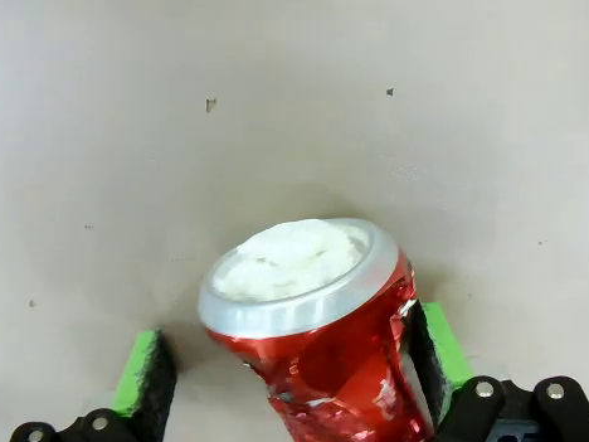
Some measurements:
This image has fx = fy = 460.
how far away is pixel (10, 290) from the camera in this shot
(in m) Around 0.139 m.
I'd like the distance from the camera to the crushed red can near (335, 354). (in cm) The depth is 9.9 cm.
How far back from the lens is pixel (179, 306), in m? About 0.141 m from the camera.
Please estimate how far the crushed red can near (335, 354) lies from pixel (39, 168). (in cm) Approximately 10.4 cm.
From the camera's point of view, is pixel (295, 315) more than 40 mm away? Yes
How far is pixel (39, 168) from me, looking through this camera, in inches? That's 5.0 in.
